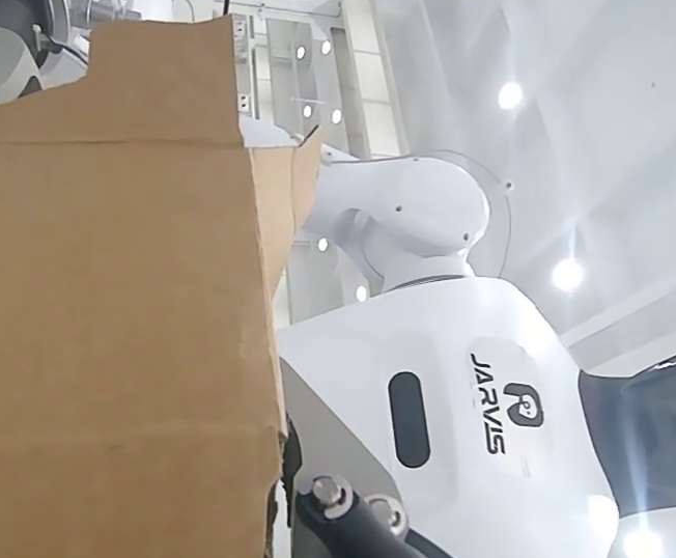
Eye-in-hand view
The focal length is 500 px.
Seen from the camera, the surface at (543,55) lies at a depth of 4.910 m.
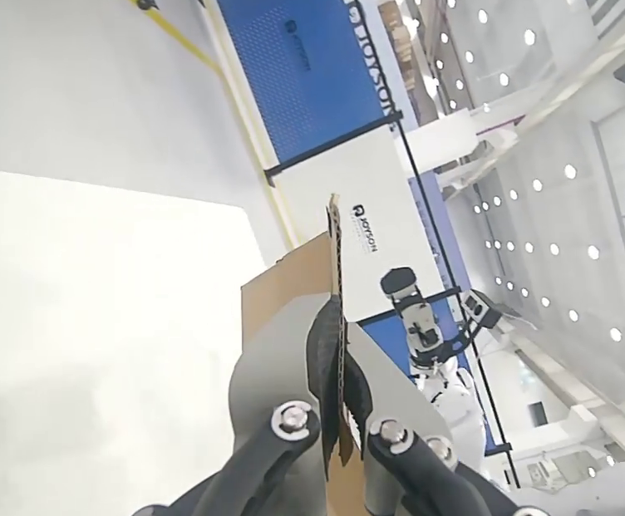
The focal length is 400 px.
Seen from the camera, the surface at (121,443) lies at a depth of 0.360 m.
